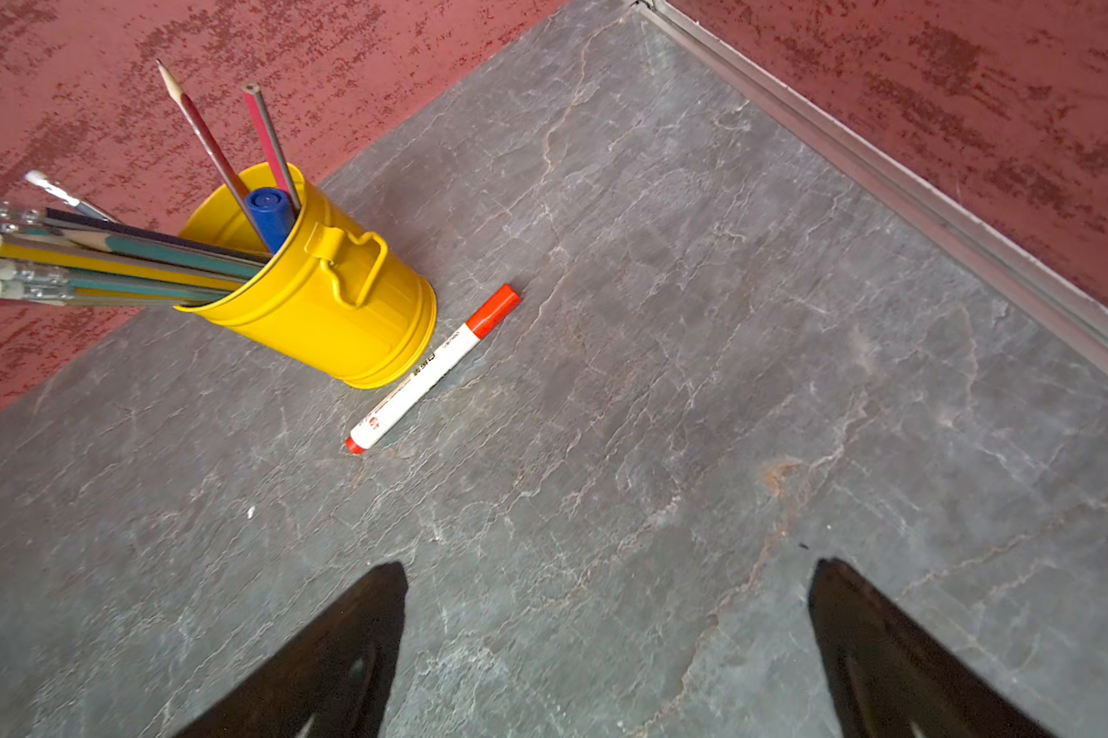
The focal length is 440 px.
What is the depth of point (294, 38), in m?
0.376
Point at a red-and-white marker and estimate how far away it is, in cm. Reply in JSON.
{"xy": [432, 368], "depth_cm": 29.0}
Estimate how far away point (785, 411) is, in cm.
23.0
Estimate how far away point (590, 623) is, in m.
0.219
